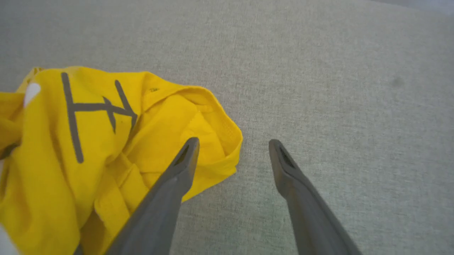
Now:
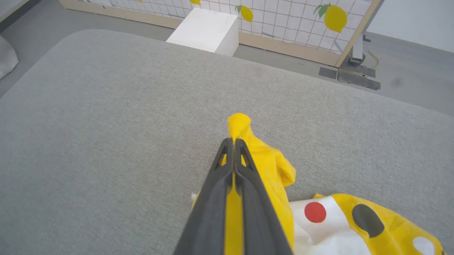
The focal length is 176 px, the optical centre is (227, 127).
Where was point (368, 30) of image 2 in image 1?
out of view
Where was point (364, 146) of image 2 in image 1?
[301, 42]
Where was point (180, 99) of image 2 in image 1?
[46, 33]
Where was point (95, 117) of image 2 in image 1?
out of view
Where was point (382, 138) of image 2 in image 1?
[324, 30]
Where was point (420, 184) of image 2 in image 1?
[379, 75]
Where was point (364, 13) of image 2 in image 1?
out of view
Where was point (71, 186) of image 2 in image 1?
out of view
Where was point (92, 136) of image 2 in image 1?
out of view
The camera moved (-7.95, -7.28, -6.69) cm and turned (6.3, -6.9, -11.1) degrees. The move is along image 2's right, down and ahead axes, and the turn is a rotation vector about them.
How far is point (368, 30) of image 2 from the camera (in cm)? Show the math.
In image 1: out of view, so can't triangulate
Estimated depth ≈ 73.0 cm
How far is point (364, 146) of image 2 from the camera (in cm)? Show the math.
In image 1: (301, 42)
Lens distortion: small
With the camera's turn undone = (301, 42) rotated by (-6.3, 6.9, 11.1) degrees = (337, 78)
Disparity in y = 78 - 146 = -68 px
Pixels from centre = 78 - 127 = -49 px
Depth = (focal length * move down - pixels from centre * move ahead) / disparity = (176 * (-7.28) - (-49) * (-6.69)) / (-68) = (-1281.28 - 327.81) / (-68) = -1609.09 / (-68) = 23.7 cm
